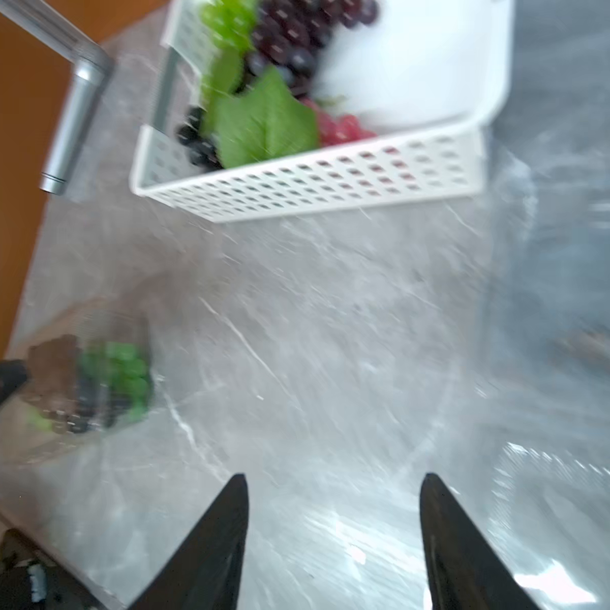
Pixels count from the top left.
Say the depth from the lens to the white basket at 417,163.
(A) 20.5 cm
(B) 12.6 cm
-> A
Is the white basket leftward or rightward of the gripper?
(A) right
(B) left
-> A
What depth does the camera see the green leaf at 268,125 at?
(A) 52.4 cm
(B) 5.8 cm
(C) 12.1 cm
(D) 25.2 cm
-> D
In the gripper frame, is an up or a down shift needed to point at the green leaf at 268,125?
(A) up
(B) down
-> A
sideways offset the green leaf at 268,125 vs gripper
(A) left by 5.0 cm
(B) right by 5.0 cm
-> A
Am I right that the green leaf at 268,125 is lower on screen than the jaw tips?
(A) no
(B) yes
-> A
